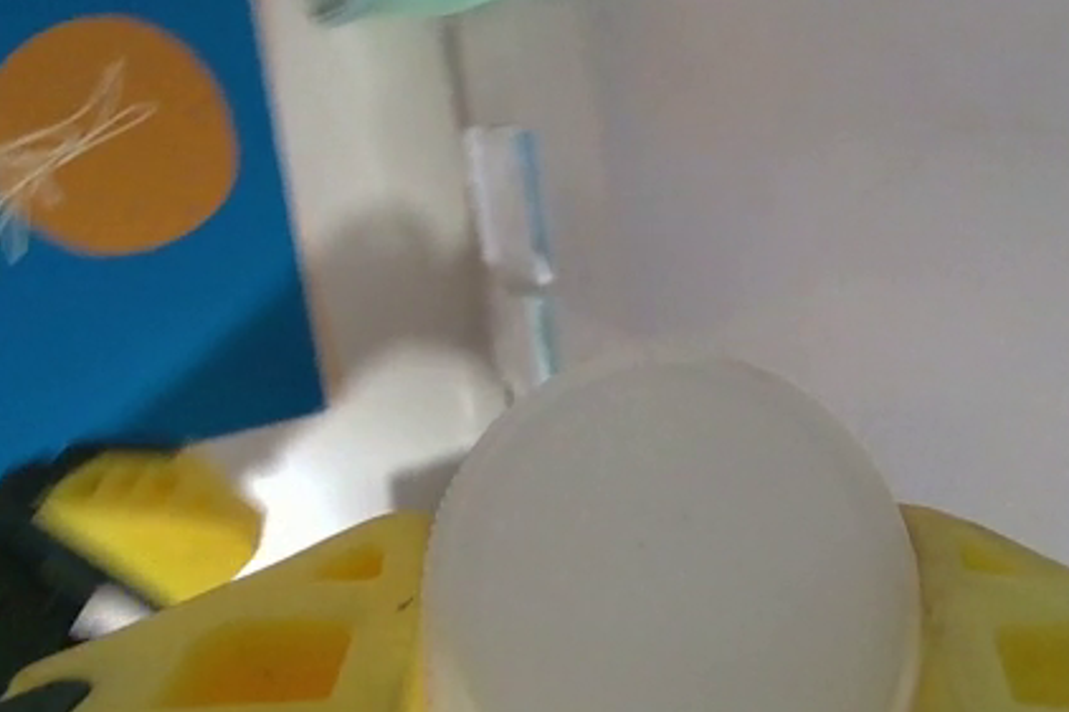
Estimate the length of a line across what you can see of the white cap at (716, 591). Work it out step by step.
Real size ≈ 3.6 cm
Edge pixels: (426, 591), (918, 591)
Size in the image = 918 - 426 = 492 px
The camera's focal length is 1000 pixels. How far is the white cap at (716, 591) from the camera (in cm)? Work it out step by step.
Depth = focal length × real size / size in the image = 1000 × 3.6 / 492 = 7.3 cm
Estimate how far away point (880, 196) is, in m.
0.298
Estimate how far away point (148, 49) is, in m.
0.683
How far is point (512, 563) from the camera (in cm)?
7.2
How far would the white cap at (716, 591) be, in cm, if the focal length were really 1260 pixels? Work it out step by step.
Depth = focal length × real size / size in the image = 1260 × 3.6 / 492 = 9.2 cm
